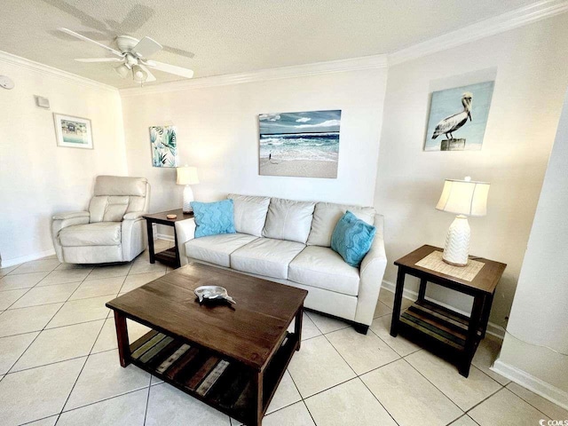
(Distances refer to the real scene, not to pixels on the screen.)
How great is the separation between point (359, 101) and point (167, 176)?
114 inches

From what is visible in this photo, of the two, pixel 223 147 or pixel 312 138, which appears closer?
pixel 312 138

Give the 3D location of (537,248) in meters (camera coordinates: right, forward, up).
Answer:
(1.38, 1.25, -0.20)

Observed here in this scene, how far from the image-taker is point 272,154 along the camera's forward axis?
2.80m

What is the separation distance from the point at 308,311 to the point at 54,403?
1.63 metres

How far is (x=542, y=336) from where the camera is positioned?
1.28 m

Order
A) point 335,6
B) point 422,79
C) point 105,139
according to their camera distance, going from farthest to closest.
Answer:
1. point 105,139
2. point 422,79
3. point 335,6

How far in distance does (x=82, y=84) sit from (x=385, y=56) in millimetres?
3838

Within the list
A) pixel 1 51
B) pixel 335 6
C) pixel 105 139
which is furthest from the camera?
pixel 105 139

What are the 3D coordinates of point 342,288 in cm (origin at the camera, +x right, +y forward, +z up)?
(44, 173, -57)

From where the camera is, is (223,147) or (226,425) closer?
(226,425)

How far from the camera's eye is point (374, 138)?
2.36 metres

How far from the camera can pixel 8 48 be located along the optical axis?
2.31 m

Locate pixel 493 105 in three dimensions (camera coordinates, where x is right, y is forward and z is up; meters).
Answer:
(1.54, 1.68, 0.79)

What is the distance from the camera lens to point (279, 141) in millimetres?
2730

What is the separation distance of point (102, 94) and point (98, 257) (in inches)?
96.8

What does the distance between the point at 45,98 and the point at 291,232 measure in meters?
3.38

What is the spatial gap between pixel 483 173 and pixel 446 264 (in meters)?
0.80

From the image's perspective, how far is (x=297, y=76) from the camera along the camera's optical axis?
2.56 m

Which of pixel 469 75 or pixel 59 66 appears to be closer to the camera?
pixel 469 75

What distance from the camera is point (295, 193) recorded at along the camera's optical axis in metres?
2.78

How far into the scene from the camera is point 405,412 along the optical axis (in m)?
1.18

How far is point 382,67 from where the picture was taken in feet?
7.34
